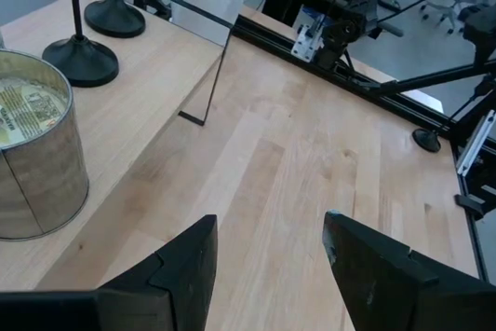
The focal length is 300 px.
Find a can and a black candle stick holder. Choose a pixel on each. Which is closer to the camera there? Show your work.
Can: at (16, 183), depth ≈ 15.0 cm
Black candle stick holder: at (82, 57), depth ≈ 28.5 cm
Depths: 15.0 < 28.5
Answer: can
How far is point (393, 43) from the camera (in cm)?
327.0
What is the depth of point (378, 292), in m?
0.072
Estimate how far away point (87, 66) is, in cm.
28.6
